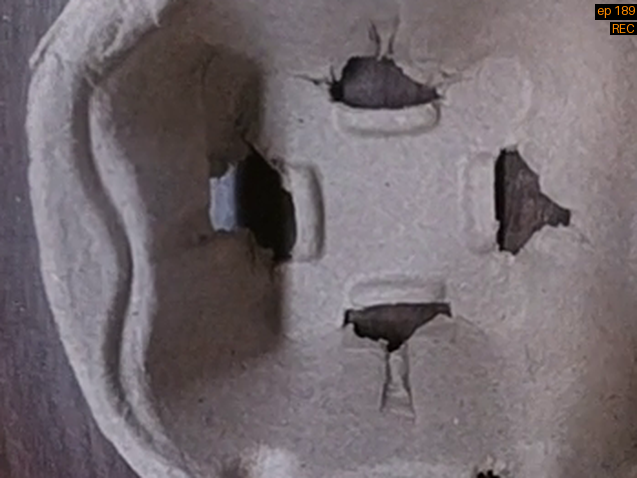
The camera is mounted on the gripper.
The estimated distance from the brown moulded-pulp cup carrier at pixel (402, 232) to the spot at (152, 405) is 57 millimetres.
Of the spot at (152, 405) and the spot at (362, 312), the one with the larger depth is the spot at (362, 312).
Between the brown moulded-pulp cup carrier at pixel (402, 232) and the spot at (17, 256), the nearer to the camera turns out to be the brown moulded-pulp cup carrier at pixel (402, 232).
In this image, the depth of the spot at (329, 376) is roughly 113 millimetres.
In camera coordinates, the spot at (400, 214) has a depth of 119 millimetres.
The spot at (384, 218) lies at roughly 120 millimetres from the camera.
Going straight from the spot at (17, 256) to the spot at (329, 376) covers 84 millimetres.
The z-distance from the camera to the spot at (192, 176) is 108 millimetres.
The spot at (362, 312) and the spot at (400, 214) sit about 21 millimetres from each other.
